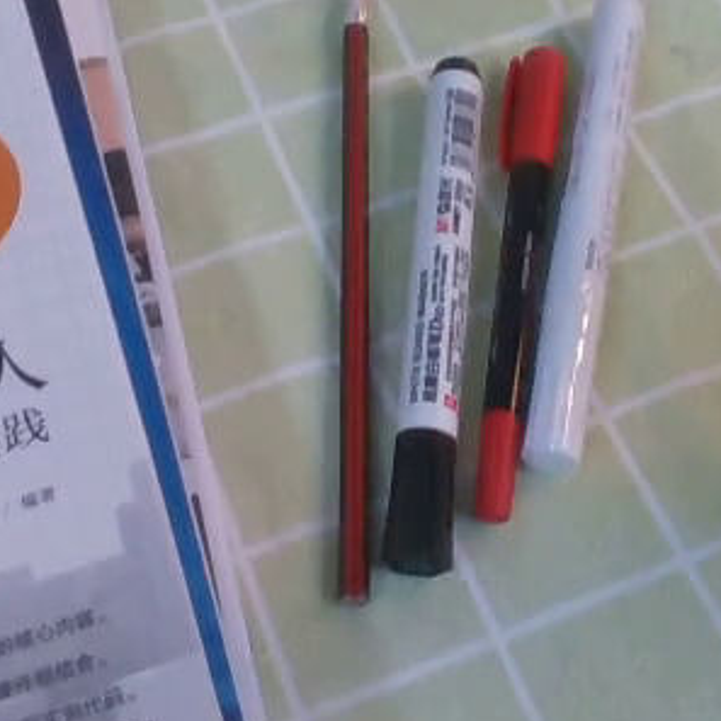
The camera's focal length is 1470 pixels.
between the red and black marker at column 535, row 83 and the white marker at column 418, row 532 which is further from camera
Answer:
red and black marker
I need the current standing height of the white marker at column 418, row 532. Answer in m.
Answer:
0.015
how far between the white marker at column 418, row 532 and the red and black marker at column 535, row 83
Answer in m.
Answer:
0.136
